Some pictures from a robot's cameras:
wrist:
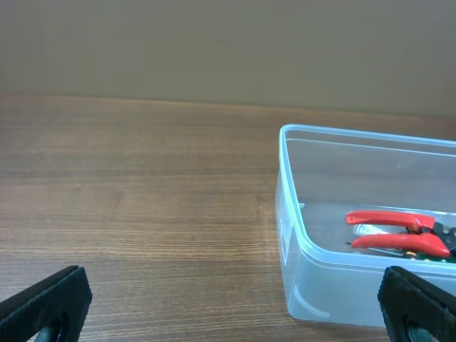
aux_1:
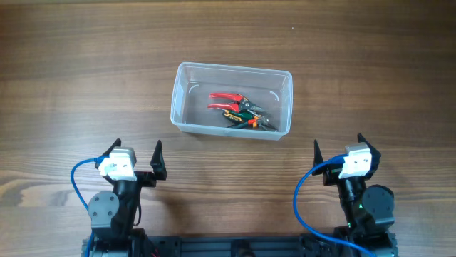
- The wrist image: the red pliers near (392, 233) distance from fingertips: 30 cm.
